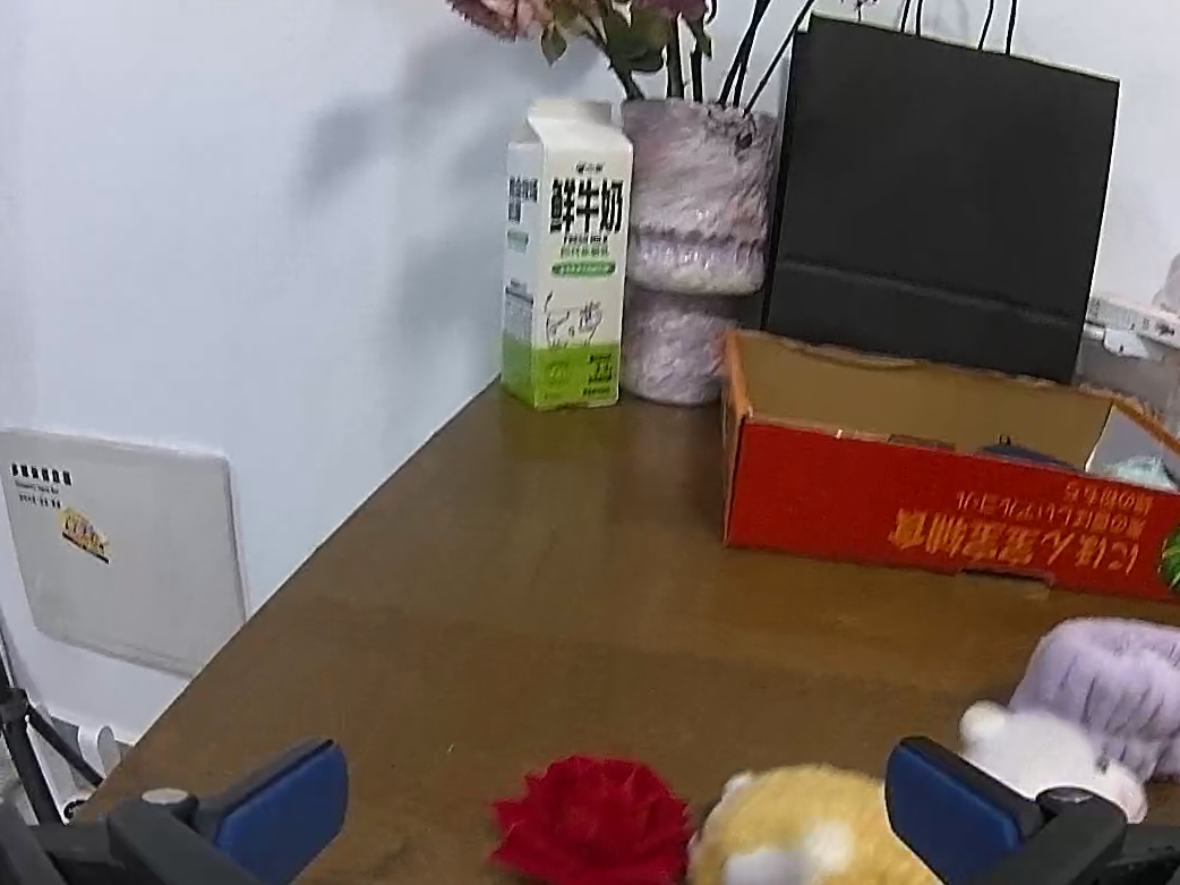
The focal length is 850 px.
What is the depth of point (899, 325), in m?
0.611
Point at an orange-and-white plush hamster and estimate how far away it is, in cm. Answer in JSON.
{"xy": [802, 862], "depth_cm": 18.5}
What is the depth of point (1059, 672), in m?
0.274
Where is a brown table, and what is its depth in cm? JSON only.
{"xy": [507, 598], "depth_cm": 38.1}
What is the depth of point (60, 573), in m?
1.005
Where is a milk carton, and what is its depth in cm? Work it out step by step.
Pixel: (566, 252)
Opposite edges: (504, 252), (626, 258)
Size in pixels = √((626 − 504)² + (258 − 252)²) = 122 px
Actual size ≈ 9.1 cm
Distance = focal length × actual size / size in pixels = 850 × 9.1 / 122 = 63.4 cm
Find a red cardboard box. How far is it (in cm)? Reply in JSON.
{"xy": [983, 525], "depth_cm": 41.8}
